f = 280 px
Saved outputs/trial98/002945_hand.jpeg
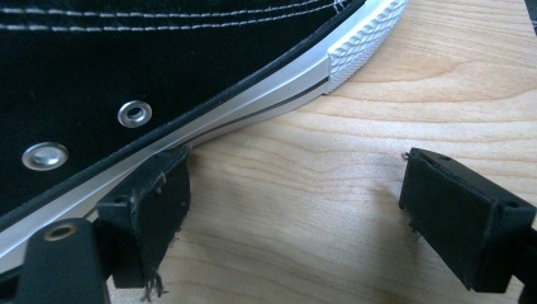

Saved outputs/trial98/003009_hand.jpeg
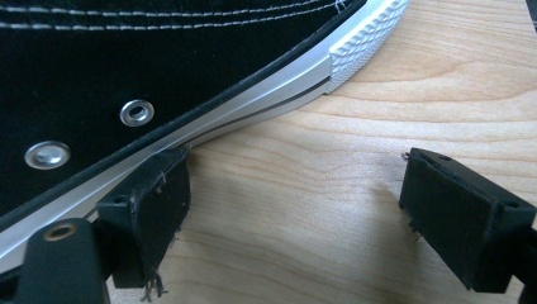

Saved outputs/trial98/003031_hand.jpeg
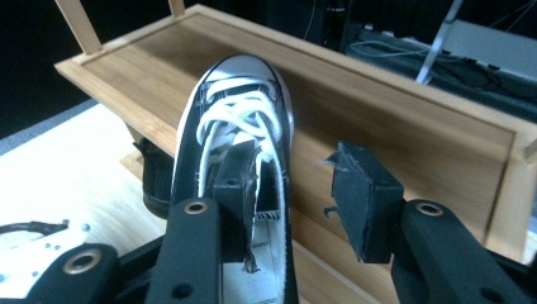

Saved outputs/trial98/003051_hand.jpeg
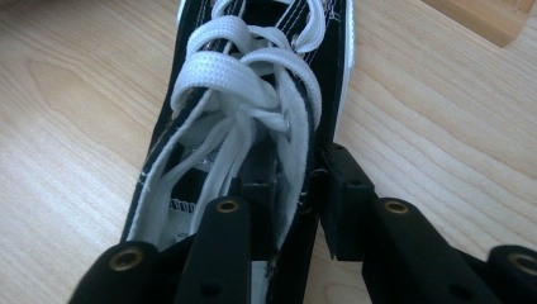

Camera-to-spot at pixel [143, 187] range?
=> approx. 8.9 cm
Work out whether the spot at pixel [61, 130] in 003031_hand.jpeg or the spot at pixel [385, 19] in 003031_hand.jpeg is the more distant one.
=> the spot at pixel [385, 19] in 003031_hand.jpeg
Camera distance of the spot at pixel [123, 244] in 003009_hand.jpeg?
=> approx. 6.1 cm
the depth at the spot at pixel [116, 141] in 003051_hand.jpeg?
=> approx. 14.8 cm
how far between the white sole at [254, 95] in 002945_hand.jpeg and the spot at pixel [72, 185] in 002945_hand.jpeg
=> approx. 6.1 cm
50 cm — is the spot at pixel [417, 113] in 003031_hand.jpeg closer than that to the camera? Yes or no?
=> yes
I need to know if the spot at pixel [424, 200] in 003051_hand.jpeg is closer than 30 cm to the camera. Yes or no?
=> yes
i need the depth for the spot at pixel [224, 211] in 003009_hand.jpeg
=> approx. 10.5 cm
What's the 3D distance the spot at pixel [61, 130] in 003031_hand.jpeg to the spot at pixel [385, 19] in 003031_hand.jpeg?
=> approx. 197.2 cm
